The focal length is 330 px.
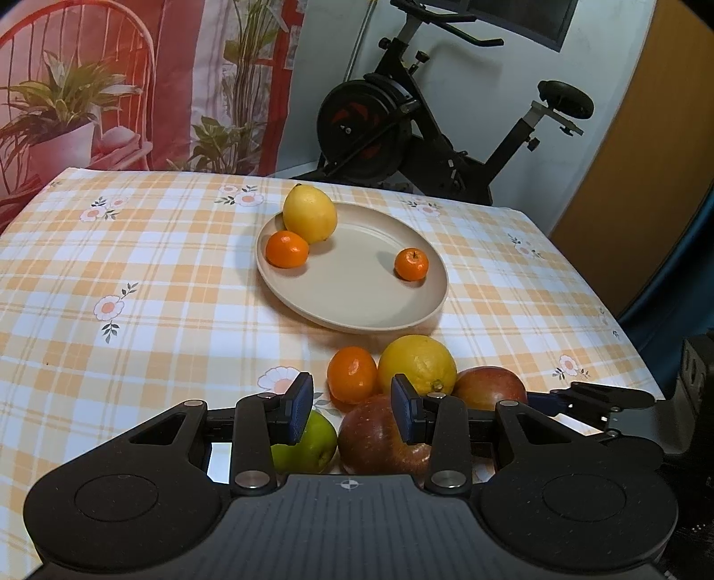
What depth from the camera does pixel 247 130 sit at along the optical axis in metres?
0.82

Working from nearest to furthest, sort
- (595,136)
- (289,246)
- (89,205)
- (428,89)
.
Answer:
(289,246), (89,205), (595,136), (428,89)

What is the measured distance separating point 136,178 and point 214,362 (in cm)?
35.0

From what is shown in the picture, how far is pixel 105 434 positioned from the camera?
0.17 m

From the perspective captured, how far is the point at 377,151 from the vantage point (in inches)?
50.92

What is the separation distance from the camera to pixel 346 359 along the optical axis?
0.765 ft

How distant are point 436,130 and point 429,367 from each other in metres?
1.16

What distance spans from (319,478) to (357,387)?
6.50 inches

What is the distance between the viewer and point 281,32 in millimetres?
678

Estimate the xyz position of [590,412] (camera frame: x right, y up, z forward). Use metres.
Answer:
(0.179, -0.082, 0.190)

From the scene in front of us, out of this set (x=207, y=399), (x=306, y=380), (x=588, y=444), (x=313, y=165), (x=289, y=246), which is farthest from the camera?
(x=313, y=165)

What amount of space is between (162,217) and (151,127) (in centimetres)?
39.6

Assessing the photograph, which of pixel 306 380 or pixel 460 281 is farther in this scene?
pixel 460 281

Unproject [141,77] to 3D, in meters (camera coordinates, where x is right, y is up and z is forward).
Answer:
(-0.403, 0.434, 0.439)

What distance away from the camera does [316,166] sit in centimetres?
161.1

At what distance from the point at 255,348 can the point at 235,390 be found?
4.1 centimetres

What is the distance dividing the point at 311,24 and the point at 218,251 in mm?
1309

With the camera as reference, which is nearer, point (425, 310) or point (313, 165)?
point (425, 310)

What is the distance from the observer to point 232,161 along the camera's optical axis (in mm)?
841

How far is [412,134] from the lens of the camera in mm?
1194

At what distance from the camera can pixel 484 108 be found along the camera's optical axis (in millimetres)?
1167

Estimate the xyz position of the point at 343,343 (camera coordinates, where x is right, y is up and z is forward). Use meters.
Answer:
(-0.005, -0.035, 0.279)

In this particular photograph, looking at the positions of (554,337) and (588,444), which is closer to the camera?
(588,444)
